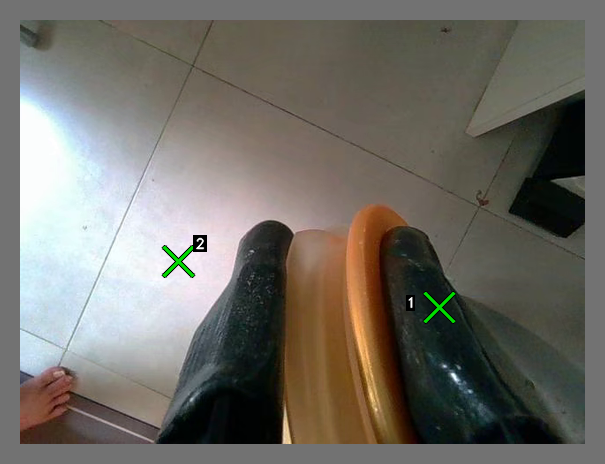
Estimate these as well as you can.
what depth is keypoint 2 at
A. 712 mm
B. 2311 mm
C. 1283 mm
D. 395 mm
A. 712 mm

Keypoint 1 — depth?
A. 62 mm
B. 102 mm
A. 62 mm

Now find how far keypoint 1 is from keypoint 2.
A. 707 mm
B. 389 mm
A. 707 mm

